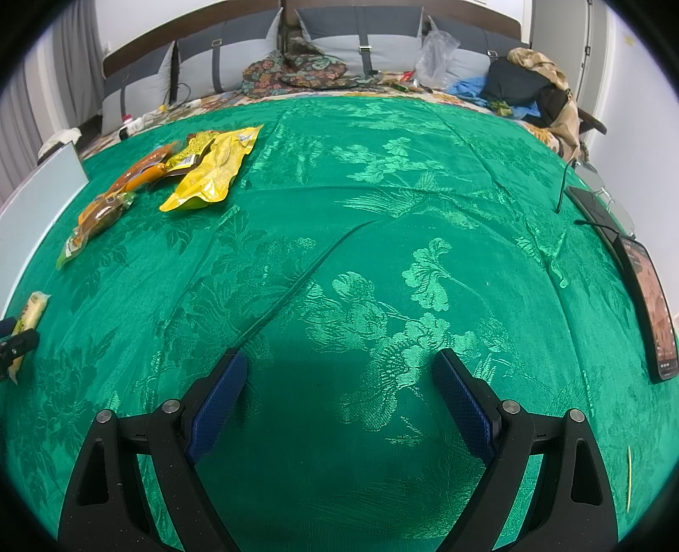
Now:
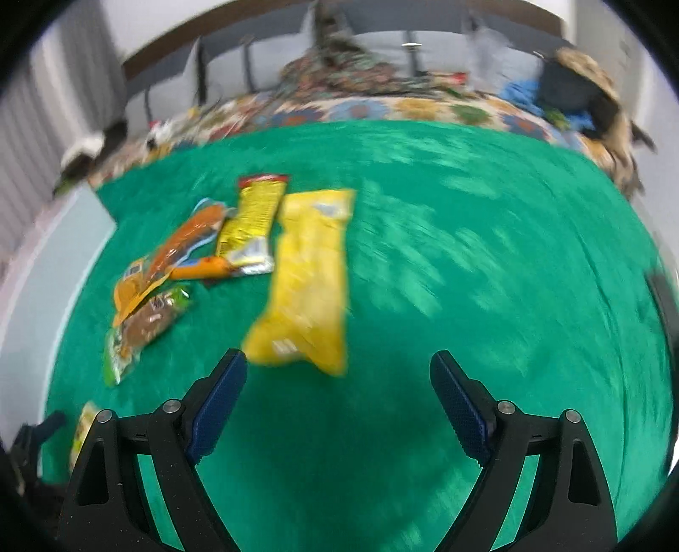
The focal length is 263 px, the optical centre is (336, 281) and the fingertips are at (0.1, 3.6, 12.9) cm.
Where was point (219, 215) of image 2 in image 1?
[168, 149]
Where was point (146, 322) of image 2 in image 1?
[99, 213]
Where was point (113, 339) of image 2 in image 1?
[70, 237]
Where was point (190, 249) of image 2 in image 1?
[142, 169]
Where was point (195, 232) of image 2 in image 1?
[148, 161]
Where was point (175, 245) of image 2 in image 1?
[131, 170]
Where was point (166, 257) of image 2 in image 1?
[123, 178]
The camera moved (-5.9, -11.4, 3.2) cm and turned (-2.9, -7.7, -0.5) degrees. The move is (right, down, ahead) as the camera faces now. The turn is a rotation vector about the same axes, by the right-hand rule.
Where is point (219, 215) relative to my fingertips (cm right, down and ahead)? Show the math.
Match in image 1: (168, 149)
Lens distortion: too large to triangulate
Depth ≈ 22.5 cm
Right of the camera ≈ -11.0 cm
Down from the camera ≈ -6.3 cm
From the fingertips = (right, down, depth) - fingertips = (-11.0, -6.3, 22.5) - (0.1, 3.6, 12.9) = (-11.1, -9.9, 9.6) cm
Would closing now pinch that exact spot? no
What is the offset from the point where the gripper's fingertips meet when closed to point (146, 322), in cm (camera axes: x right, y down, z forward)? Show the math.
Match in image 1: (99, 213)
Lens distortion: too large to triangulate
Depth ≈ 17.0 cm
Right of the camera ≈ -15.3 cm
Down from the camera ≈ 3.3 cm
From the fingertips = (right, down, depth) - fingertips = (-15.3, 3.3, 17.0) - (0.1, 3.6, 12.9) = (-15.4, -0.3, 4.1) cm
Would closing now pinch that exact spot? no
